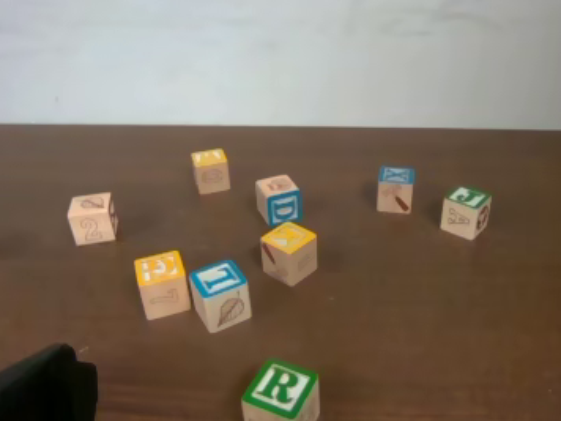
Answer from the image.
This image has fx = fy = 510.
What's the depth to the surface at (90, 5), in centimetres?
57.7 centimetres.
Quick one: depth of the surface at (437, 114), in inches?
23.3 inches.
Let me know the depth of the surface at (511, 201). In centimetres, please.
45.7 centimetres.
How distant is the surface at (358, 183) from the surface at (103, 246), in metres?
0.237 metres.
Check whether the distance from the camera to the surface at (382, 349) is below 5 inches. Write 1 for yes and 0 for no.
0
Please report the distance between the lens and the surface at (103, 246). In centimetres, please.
43.3 centimetres.
